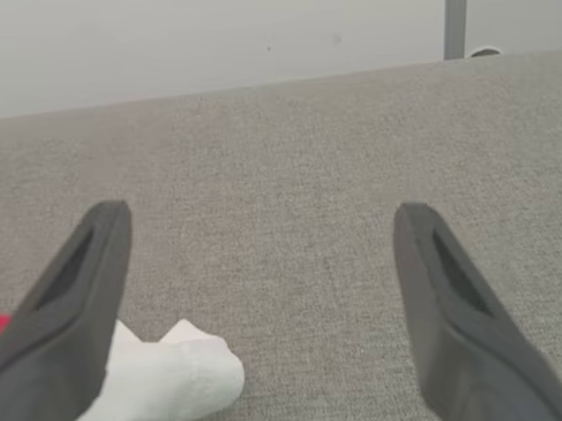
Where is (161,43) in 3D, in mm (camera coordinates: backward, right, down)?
(-583, -108, -149)

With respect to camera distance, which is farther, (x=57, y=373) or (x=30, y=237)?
(x=30, y=237)

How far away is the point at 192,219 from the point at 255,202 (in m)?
0.031

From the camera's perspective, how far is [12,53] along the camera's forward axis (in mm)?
570

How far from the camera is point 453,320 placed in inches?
3.39

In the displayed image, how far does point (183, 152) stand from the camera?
1.195ft

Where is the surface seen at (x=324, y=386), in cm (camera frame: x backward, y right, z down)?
(-24.3, 1.4, 6.0)

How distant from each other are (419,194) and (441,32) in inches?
13.49

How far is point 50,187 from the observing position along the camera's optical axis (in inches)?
13.61

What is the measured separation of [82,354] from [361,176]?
0.256 metres

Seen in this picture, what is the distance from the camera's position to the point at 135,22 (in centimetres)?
56.8

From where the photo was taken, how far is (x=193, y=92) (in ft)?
2.021

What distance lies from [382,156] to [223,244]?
101mm

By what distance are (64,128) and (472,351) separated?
1.208 feet

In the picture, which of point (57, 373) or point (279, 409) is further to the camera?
point (279, 409)

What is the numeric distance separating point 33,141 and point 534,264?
28.2 cm

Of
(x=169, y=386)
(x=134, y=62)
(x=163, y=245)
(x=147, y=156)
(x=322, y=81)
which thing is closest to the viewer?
(x=169, y=386)

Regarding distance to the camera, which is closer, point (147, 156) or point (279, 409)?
point (279, 409)

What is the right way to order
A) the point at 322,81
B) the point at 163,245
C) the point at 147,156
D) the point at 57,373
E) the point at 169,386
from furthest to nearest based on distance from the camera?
1. the point at 322,81
2. the point at 147,156
3. the point at 163,245
4. the point at 169,386
5. the point at 57,373

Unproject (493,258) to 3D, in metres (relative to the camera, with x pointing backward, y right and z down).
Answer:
(-0.285, 0.087, 0.019)

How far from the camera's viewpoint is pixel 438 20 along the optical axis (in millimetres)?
605

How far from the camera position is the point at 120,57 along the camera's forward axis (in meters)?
0.586

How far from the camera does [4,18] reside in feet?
1.799
